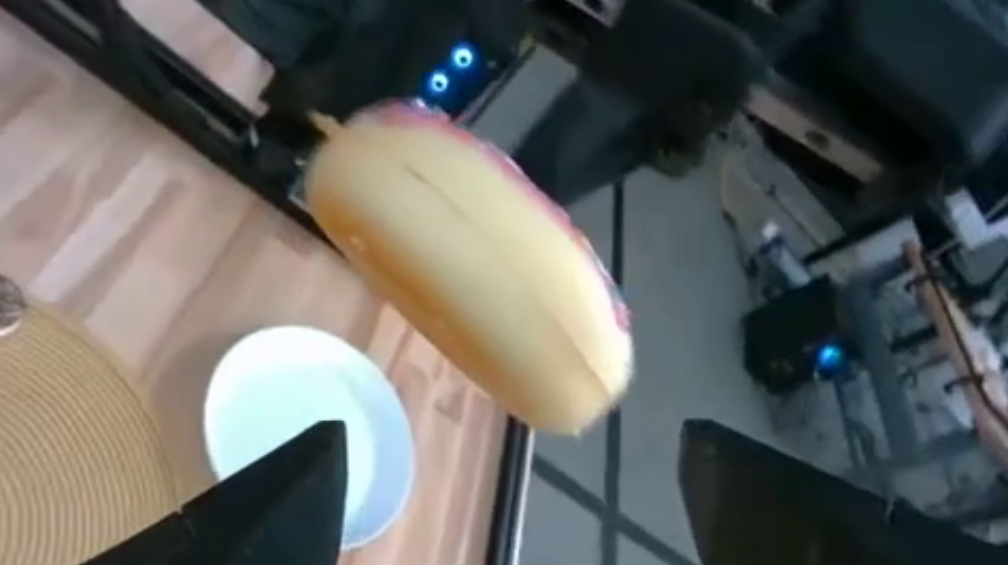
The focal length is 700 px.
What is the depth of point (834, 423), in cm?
356.4
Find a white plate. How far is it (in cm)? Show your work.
Location: (294, 379)
Edge pixels: (213, 372), (410, 481)
Size in the image = √((410 - 213)² + (481 - 372)²) = 225 px
True size ≈ 19.5 cm
Distance = focal length · true size / size in the image = 700 · 19.5 / 225 = 60.7 cm
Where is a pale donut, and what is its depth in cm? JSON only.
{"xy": [464, 247], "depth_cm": 11.9}
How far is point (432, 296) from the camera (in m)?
0.123
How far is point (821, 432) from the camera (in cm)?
359.4
